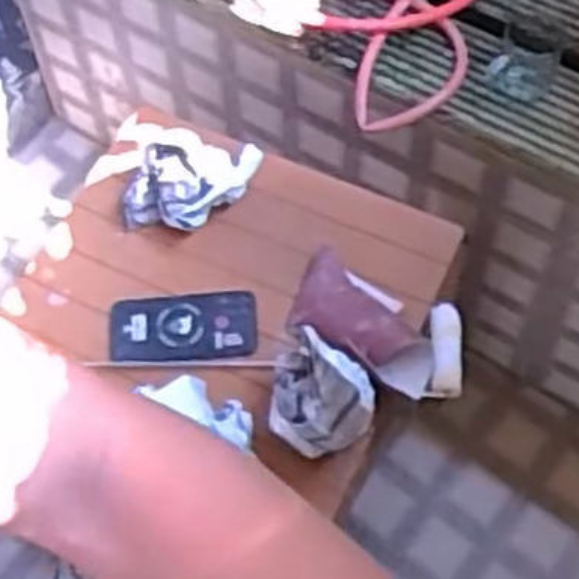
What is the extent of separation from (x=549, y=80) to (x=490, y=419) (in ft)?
1.92

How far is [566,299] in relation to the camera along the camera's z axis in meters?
1.49

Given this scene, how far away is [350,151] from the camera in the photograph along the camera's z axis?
5.000 ft

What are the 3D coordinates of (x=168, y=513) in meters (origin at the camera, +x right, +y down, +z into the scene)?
(-0.046, 0.083, 0.418)

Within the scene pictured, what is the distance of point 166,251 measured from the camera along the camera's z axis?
1309mm

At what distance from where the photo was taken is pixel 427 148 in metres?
1.37

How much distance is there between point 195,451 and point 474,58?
97.9 cm

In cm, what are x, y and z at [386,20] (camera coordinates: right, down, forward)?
(12.2, -33.7, 133.2)

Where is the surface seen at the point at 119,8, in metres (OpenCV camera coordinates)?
(-0.241, -0.398, 1.491)

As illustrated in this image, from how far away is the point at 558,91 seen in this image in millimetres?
1320

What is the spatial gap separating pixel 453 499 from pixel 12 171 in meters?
0.94

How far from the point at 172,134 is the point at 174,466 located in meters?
0.91

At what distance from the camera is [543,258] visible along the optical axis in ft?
4.74

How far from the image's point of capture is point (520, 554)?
160.0 centimetres

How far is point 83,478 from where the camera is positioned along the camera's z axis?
0.42 m

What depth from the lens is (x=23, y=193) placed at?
73.95 inches

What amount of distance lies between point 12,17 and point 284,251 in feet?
2.13

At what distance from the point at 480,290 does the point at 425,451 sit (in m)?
0.26
